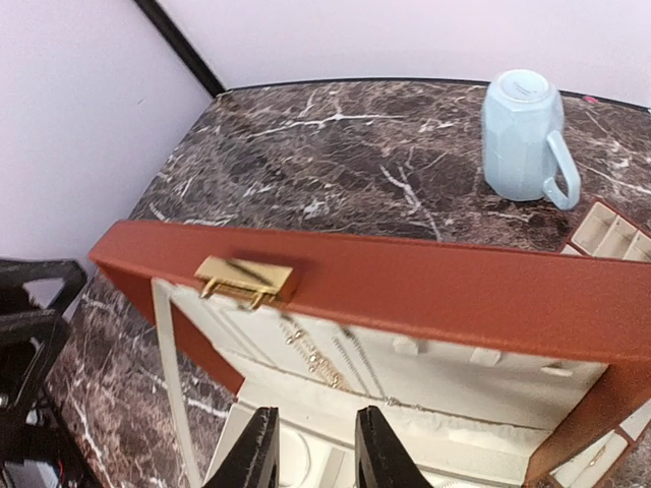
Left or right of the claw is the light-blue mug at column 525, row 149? right
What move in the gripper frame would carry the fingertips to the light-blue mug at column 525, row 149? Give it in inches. 6.8 to the right, 2.0 up and 7.8 forward
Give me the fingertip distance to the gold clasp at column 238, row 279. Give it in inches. 1.9
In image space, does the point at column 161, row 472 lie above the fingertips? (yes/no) No.
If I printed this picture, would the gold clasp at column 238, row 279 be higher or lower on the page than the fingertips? Higher.
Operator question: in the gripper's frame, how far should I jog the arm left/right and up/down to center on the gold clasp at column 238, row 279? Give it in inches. 0.9 to the left and 1.5 up
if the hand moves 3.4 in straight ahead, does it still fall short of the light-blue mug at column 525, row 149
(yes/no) Yes.
